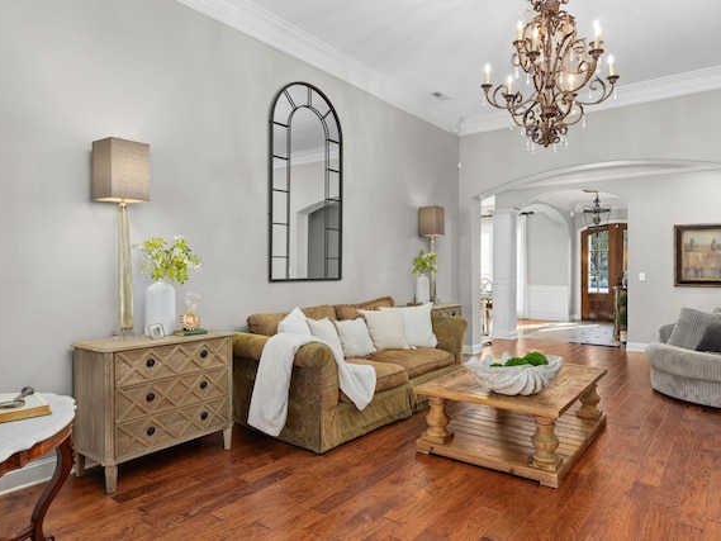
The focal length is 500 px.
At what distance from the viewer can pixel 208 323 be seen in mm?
3812

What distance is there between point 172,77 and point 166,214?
97 centimetres

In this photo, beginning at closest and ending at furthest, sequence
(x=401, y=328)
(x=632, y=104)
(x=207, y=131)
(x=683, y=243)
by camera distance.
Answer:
(x=207, y=131), (x=401, y=328), (x=632, y=104), (x=683, y=243)

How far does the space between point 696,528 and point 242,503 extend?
7.19 ft

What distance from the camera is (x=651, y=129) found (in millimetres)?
5516

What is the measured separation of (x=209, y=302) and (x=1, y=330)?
1.31 meters

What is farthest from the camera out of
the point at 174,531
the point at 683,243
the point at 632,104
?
the point at 683,243

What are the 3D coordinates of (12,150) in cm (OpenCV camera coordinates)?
(-191, -66, 283)

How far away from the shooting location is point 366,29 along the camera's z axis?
4.36 metres

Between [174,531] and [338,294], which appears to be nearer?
[174,531]

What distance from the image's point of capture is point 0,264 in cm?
279

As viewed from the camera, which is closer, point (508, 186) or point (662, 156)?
point (662, 156)

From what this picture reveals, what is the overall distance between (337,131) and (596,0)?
2426mm

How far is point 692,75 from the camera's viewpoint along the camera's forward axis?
517 centimetres

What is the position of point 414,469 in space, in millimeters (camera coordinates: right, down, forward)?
(331, 1203, 3040)

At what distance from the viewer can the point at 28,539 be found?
86.6 inches

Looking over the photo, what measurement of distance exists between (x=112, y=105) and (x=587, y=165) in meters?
5.06

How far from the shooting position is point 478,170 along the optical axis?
677 centimetres

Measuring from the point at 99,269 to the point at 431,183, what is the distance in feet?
13.8

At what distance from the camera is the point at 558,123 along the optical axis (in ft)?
11.1

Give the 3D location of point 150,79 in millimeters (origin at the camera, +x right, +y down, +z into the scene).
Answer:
(-1421, -1294, 3457)

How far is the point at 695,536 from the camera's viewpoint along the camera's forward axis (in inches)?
87.8

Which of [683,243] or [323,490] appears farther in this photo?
[683,243]
